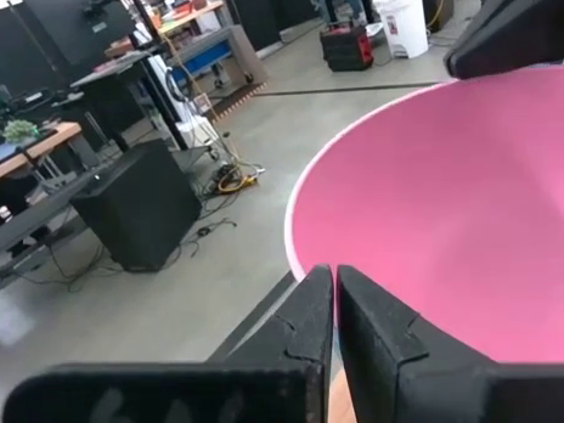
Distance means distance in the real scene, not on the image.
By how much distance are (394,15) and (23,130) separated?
2856 millimetres

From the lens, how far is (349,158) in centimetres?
16.6

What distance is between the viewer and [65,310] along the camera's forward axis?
91.74 inches

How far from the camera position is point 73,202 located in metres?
2.062

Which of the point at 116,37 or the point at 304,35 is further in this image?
the point at 304,35

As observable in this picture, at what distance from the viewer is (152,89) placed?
9.953 ft

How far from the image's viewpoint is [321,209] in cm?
15.2

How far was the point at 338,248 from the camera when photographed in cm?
15.3

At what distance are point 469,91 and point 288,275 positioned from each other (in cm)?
169.2

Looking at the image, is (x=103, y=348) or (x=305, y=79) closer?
(x=103, y=348)

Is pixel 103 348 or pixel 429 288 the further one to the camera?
pixel 103 348

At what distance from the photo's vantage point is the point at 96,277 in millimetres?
2471

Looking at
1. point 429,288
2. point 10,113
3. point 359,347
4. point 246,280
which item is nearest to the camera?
point 359,347

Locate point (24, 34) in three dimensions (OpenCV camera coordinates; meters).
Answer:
(-2.291, -1.579, 3.587)

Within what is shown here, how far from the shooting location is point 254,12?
4.727m

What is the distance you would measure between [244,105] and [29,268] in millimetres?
2463

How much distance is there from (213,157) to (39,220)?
4.338 ft

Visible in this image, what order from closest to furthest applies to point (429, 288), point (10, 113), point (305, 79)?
point (429, 288) < point (10, 113) < point (305, 79)

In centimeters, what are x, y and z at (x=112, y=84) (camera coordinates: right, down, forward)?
(-115.6, -86.8, 273.4)

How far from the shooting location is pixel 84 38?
2.485 meters

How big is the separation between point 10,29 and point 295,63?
8.924 feet

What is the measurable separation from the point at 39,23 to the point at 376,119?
271.6 cm

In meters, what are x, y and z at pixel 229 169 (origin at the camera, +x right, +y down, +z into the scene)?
(-0.377, -0.302, 2.863)
